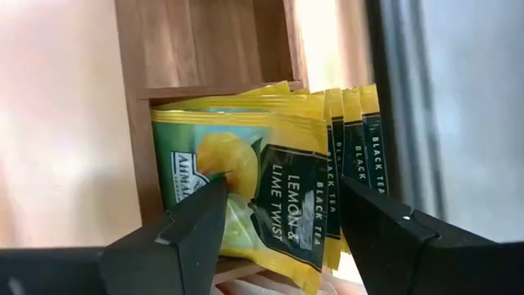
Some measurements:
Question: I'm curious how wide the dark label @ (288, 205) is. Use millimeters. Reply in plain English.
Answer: From the image, the width of the dark label @ (288, 205) is estimated at 28 millimeters.

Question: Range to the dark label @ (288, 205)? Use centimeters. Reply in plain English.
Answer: The dark label @ (288, 205) has a depth from the camera of 10.1 centimeters.

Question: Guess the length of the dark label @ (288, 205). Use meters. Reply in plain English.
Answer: In real life, the dark label @ (288, 205) is about 0.041 meters long.

